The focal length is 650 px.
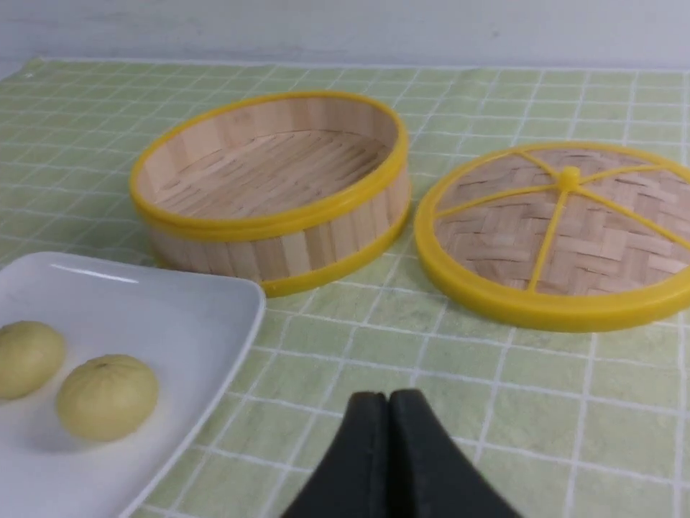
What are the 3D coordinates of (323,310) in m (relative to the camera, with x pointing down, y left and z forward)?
(0.037, 0.016, 0.470)

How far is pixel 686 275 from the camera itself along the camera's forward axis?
0.429 meters

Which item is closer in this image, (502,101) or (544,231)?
(544,231)

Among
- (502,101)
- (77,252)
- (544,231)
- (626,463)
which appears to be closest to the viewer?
(626,463)

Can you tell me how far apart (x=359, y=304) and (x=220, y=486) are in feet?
0.541

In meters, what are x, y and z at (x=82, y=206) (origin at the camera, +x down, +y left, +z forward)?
(-0.052, 0.258, 0.643)

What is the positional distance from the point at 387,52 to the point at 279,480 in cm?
65.0

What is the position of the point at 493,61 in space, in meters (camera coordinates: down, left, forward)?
(-0.248, -0.186, 0.822)

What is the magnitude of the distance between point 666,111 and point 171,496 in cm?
58.3

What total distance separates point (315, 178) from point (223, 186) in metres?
0.082

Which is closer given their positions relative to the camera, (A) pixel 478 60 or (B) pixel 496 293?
(B) pixel 496 293

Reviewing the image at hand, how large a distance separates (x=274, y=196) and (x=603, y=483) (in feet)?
1.105

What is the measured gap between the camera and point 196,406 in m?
0.400

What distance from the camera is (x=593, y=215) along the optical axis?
0.468 m

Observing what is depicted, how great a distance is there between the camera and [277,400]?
40.5 cm

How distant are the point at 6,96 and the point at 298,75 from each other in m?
0.442

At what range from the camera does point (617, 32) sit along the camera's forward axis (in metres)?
0.754

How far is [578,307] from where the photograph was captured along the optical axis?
418 mm

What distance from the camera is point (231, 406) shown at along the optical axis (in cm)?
40.5

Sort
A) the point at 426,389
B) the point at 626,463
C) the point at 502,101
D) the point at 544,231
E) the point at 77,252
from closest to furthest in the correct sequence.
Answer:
the point at 626,463 → the point at 426,389 → the point at 544,231 → the point at 77,252 → the point at 502,101

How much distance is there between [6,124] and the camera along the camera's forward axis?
0.864m

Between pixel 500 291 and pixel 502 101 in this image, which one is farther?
pixel 502 101

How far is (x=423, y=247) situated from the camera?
490mm
